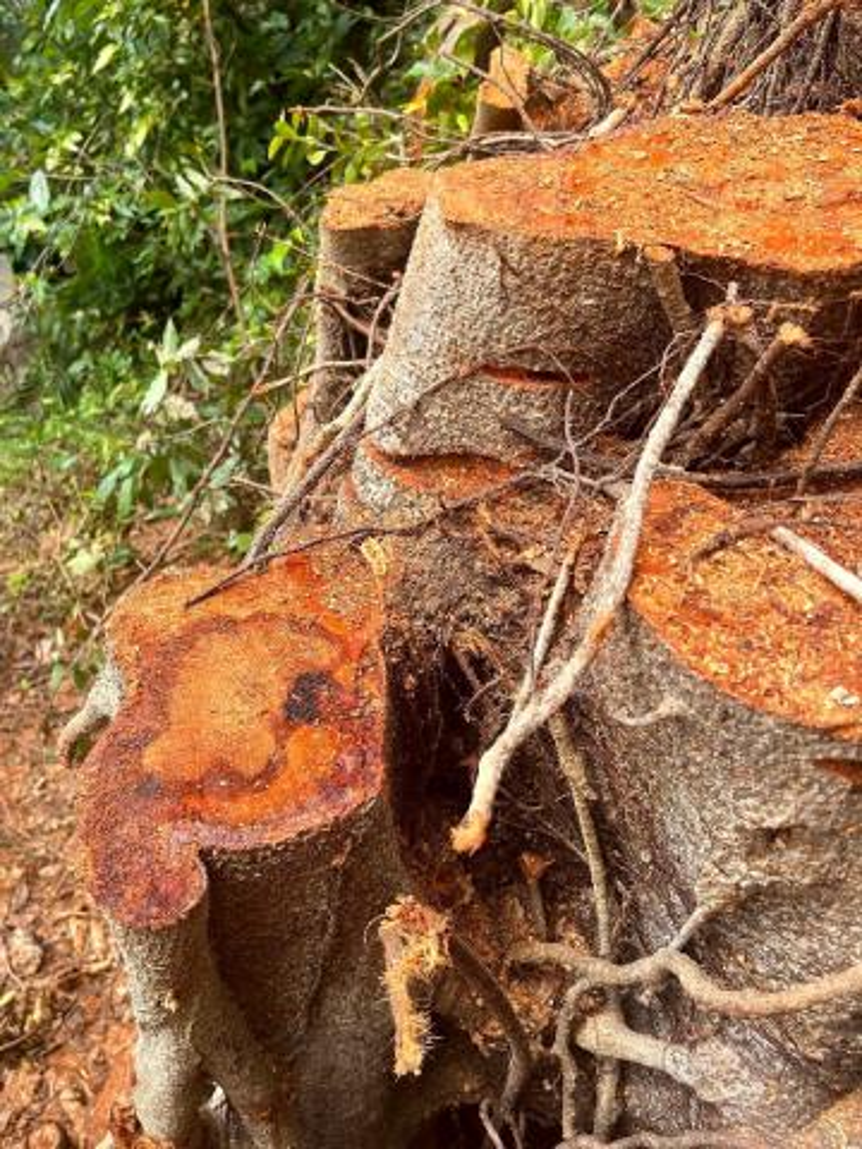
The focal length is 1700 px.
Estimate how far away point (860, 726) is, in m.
1.171
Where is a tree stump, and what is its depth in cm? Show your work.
Pixel: (360, 271)
Endpoints: (317, 417), (393, 171)
Apparent size = √((393 − 317)² + (417 − 171)²) = 257 px
True size ≈ 27.6 cm
Distance from the camera = focal length × true size / apparent size = 1700 × 27.6 / 257 = 182.6 cm
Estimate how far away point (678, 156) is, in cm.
147.3
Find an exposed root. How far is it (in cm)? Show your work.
Pixel: (602, 592)
Endpoints: (468, 850), (731, 290)
Apparent size = √((731 − 468)² + (850 − 290)²) = 619 px
True size ≈ 44.0 cm
Distance from the camera = focal length × true size / apparent size = 1700 × 44.0 / 619 = 120.8 cm
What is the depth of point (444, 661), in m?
1.515
